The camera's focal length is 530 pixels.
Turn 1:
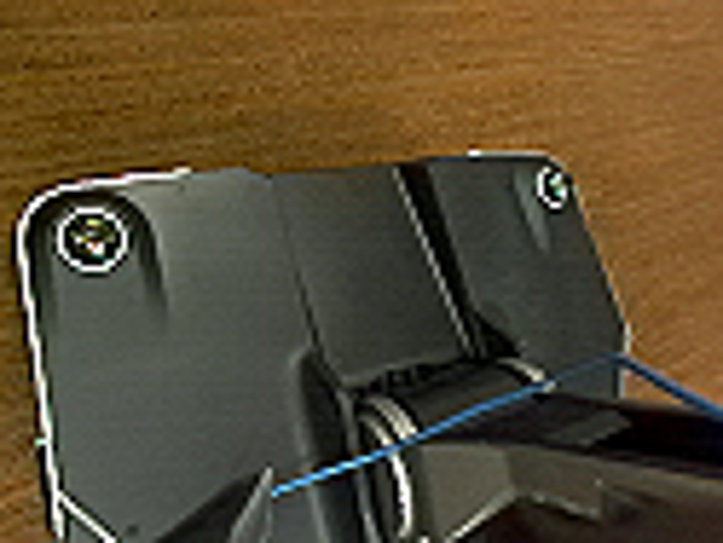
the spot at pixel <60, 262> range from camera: 41.3 cm.
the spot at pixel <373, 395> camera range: 44.4 cm.
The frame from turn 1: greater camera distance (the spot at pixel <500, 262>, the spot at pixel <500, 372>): The spot at pixel <500, 262>.
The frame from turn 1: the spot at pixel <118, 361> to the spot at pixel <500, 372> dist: 32.7 cm.
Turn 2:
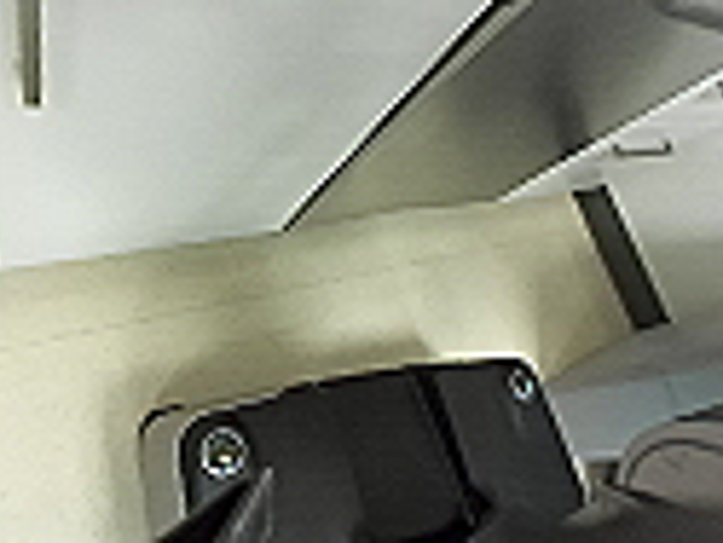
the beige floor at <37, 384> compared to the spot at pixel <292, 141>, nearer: The spot at pixel <292, 141>.
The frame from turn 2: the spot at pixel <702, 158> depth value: 133.5 cm.
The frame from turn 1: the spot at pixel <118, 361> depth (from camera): 41.7 cm.
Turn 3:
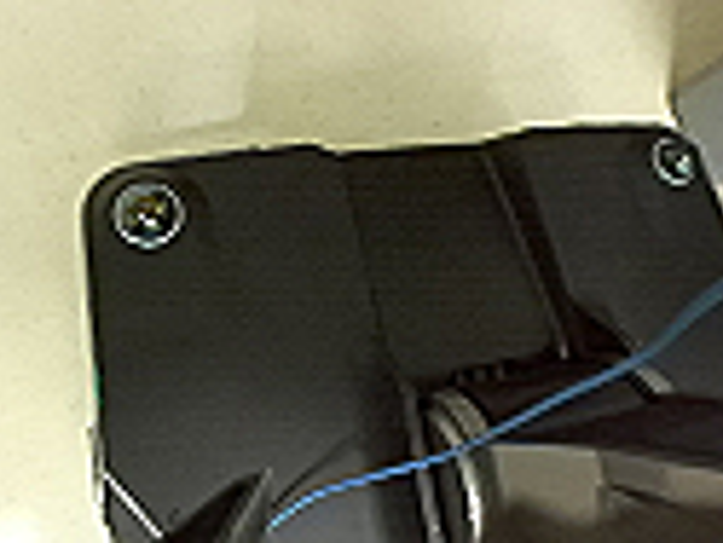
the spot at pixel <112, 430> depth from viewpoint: 38.5 cm.
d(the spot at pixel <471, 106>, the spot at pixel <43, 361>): 73.2 cm.
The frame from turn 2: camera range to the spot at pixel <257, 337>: 100.4 cm.
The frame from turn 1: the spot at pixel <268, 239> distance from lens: 49.8 cm.
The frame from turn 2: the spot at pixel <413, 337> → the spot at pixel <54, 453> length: 72.3 cm.
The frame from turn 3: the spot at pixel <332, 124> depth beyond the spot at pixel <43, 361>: 16.9 cm.
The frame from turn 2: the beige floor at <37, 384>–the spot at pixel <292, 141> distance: 55.7 cm.
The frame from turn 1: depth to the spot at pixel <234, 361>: 45.1 cm.
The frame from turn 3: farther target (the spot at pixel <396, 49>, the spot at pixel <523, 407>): The spot at pixel <396, 49>.
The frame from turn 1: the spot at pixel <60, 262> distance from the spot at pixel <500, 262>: 44.8 cm.
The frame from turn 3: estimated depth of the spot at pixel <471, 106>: 87.6 cm.
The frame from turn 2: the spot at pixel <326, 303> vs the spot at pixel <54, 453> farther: The spot at pixel <326, 303>.
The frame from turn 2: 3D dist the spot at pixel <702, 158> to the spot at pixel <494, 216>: 51.8 cm.
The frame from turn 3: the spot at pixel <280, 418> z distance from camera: 40.2 cm.
